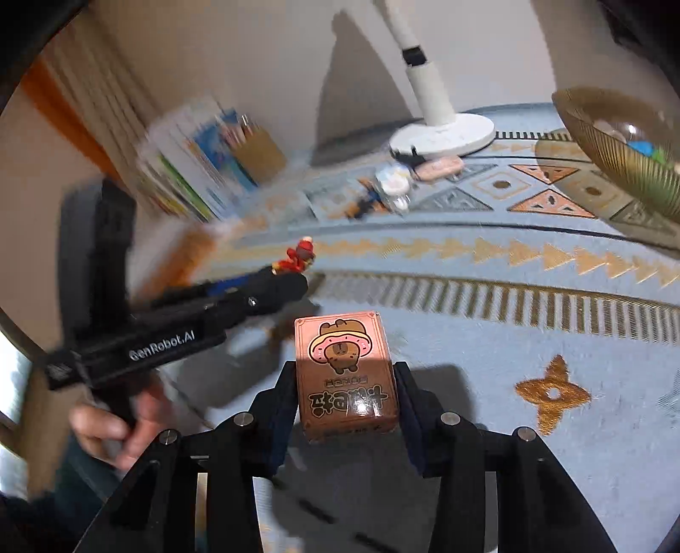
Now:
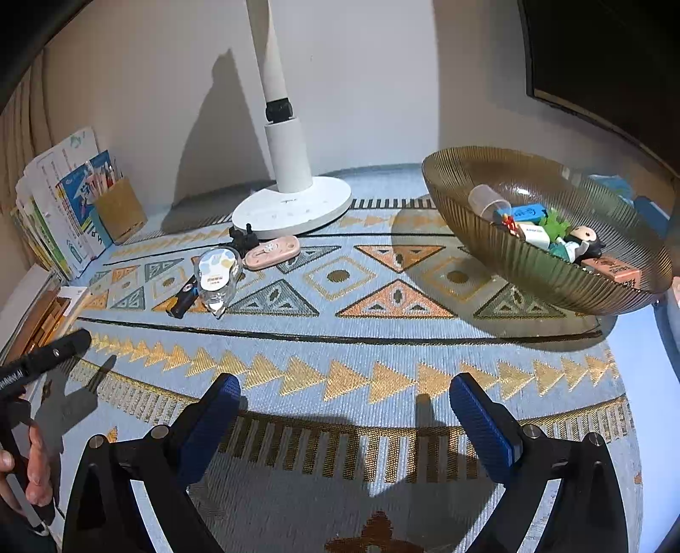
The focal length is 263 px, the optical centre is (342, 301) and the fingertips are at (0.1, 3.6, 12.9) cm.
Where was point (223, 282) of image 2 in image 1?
[404, 186]
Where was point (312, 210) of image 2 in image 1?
[465, 137]
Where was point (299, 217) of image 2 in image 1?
[456, 142]
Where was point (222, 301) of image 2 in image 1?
[406, 202]
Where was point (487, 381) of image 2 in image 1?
[625, 266]
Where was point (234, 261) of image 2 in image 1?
[408, 172]
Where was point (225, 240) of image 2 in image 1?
[388, 163]
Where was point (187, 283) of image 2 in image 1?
[360, 194]
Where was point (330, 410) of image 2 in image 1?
[515, 273]
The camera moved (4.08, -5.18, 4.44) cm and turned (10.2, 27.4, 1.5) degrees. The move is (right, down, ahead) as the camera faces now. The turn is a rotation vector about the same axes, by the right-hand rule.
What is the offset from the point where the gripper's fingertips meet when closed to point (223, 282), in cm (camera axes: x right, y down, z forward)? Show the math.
Same point in image 1: (404, 186)
Lens distortion: too large to triangulate
Depth ~ 20.7 cm
Right of the camera ~ -10.2 cm
Down from the camera ~ -1.6 cm
Offset = (right, down, depth) - fingertips = (-10.2, -1.6, 20.7) - (0.1, 3.6, 12.9) = (-10.3, -5.2, 7.8) cm
If I closed now, would that point be between the fingertips? no
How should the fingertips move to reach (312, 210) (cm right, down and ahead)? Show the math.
Same point in image 1: (465, 137)
Lens distortion: too large to triangulate
Depth ~ 27.8 cm
Right of the camera ~ -3.4 cm
Down from the camera ~ -10.1 cm
Offset = (right, down, depth) - fingertips = (-3.4, -10.1, 27.8) - (0.1, 3.6, 12.9) = (-3.5, -13.7, 14.9) cm
If I closed now, would that point be between the fingertips? no
